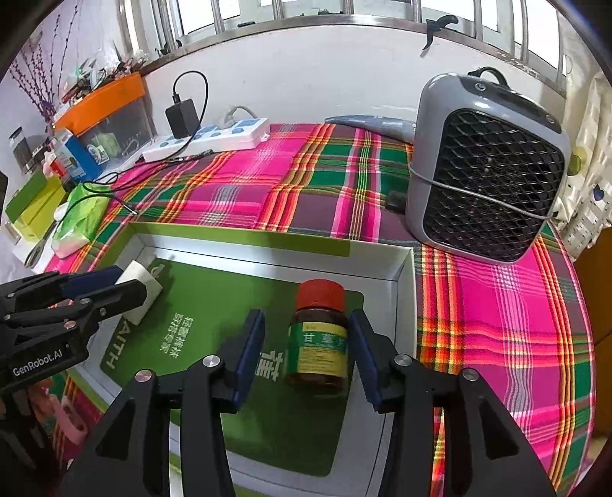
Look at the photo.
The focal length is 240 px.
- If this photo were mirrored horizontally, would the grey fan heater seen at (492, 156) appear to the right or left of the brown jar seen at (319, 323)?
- Left
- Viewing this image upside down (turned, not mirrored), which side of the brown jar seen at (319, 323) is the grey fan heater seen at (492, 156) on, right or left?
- Left
